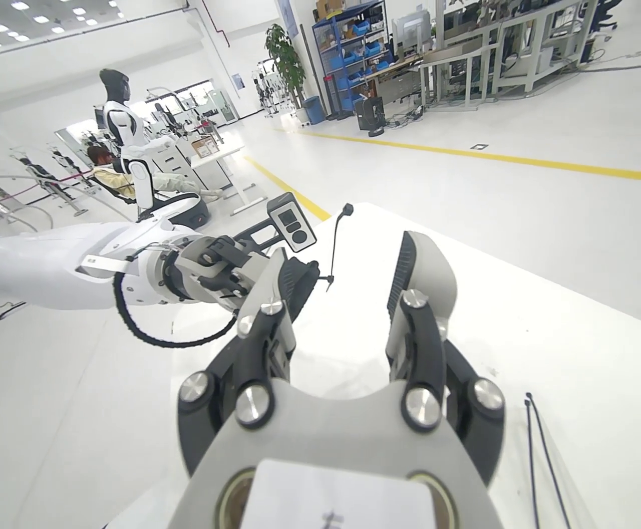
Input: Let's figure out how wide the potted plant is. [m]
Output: 0.5 m, roughly.
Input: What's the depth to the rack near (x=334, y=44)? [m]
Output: It's about 4.0 m away.
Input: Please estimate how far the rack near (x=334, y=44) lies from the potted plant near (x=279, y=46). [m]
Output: ~1.2 m
